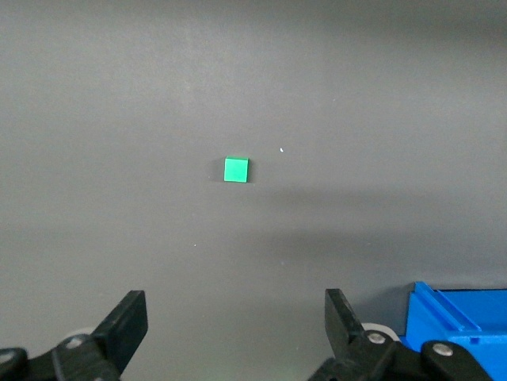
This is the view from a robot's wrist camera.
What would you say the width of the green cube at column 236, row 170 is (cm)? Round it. 4 centimetres
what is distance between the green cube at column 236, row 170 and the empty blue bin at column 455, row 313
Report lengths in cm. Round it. 41 centimetres
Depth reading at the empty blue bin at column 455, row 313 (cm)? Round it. 48 centimetres
